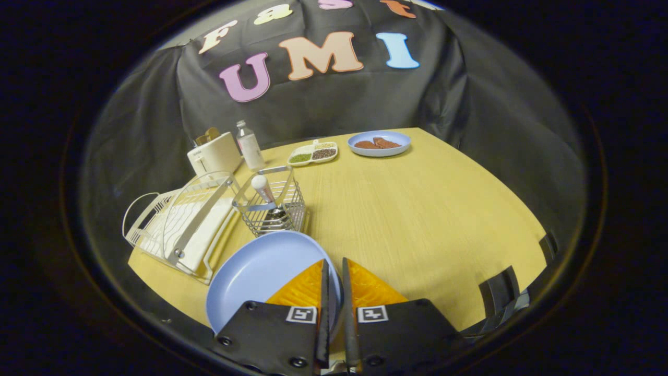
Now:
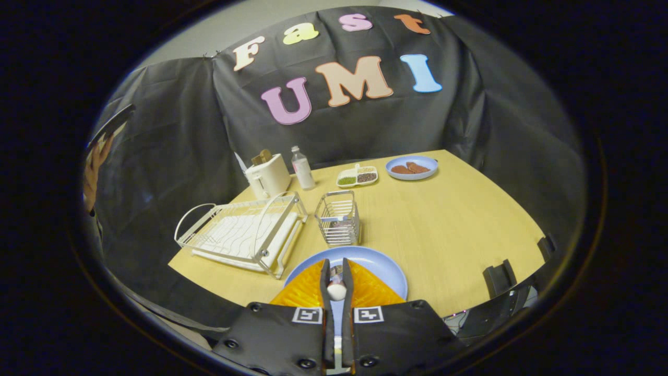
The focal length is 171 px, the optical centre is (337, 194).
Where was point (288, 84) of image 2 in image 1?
[248, 61]
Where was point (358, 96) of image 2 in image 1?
[322, 69]
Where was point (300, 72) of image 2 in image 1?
[262, 48]
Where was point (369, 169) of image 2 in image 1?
[328, 145]
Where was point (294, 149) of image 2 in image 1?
[240, 124]
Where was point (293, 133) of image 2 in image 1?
[249, 111]
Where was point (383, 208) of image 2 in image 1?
[339, 189]
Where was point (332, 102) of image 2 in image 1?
[292, 76]
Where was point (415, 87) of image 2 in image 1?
[389, 63]
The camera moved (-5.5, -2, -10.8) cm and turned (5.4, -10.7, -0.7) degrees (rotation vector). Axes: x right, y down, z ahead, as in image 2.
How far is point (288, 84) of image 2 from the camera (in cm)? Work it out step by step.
Match in image 1: (248, 61)
Lens distortion: too large to triangulate
Depth ≈ 75.9 cm
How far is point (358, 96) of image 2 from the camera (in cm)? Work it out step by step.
Match in image 1: (322, 69)
Lens distortion: too large to triangulate
Depth ≈ 74.7 cm
